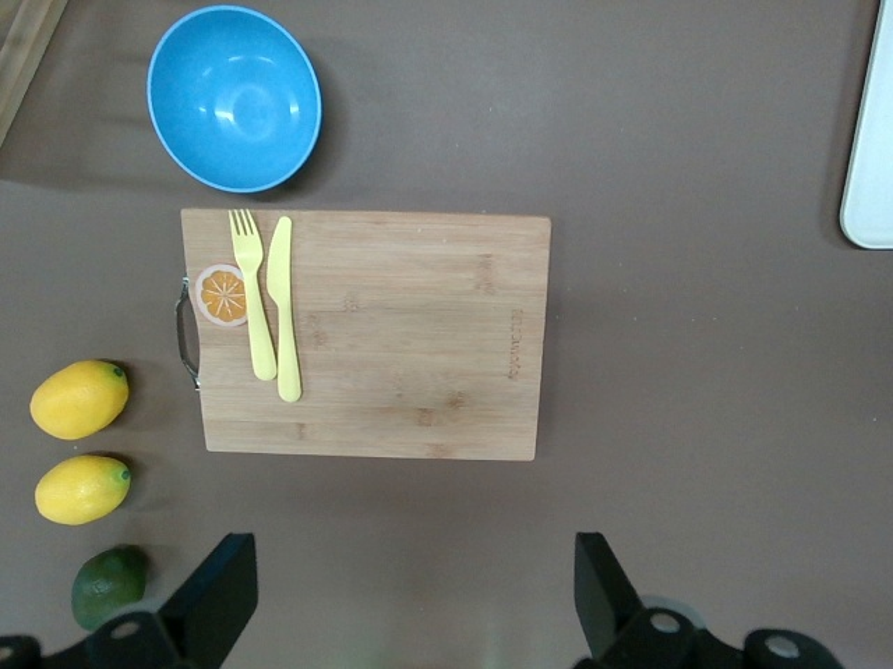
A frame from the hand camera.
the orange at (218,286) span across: 1.8 inches
